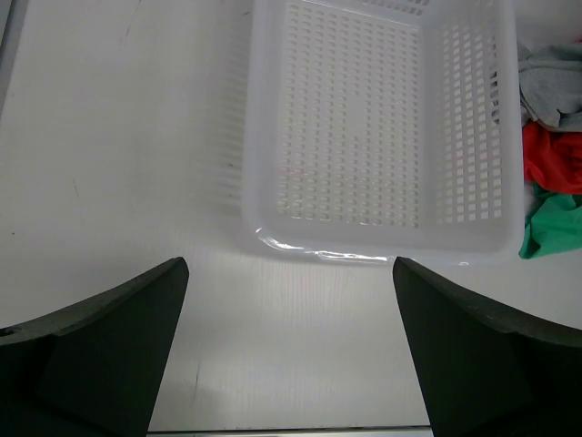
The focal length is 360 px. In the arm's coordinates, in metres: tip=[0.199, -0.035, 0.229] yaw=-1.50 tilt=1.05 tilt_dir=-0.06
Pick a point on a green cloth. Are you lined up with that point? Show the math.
Green cloth: pixel (555, 225)
Where the gripper would land if lowered vertically: (244, 273)
Gap right in the image ≈ 0.389 m
Gap up in the image ≈ 0.062 m
Image right, in the arm's axes = (cos(yaw), sin(yaw)) = (cos(-1.50), sin(-1.50)) = (0.071, -0.997)
Image up, in the arm's axes = (-sin(yaw), cos(yaw)) = (0.997, 0.071)
Move = gap right * image right + gap up * image up = 0.389 * (0.071, -0.997) + 0.062 * (0.997, 0.071) = (0.089, -0.383) m
New position = tip + move = (0.199, -0.035) + (0.089, -0.383) = (0.288, -0.418) m
Distance to move = sqrt(0.089^2 + (-0.383)^2) = 0.393 m
Lined up (within 0.02 m)? 0.393 >= 0.02, so no
